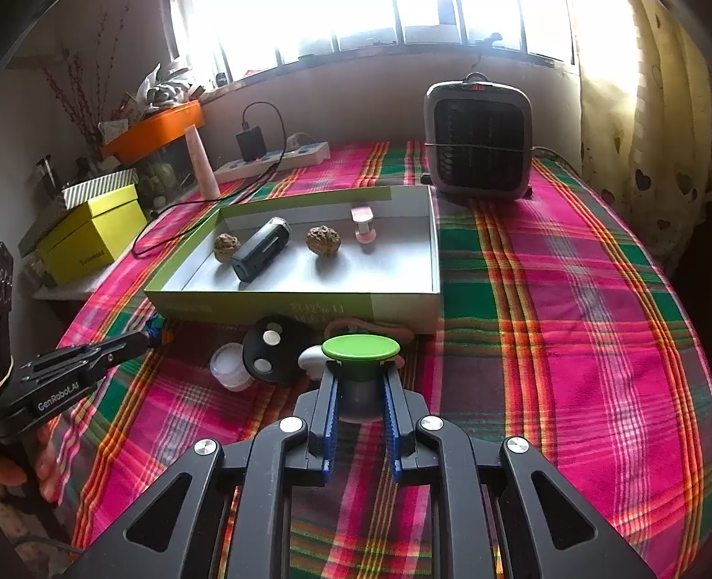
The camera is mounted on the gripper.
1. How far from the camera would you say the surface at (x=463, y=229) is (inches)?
9.9 in
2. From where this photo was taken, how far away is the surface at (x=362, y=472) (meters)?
0.116 m
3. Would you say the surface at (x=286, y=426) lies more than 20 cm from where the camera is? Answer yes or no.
no
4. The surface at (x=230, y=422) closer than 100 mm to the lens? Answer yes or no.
no
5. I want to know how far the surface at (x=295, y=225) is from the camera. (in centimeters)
29.9 cm
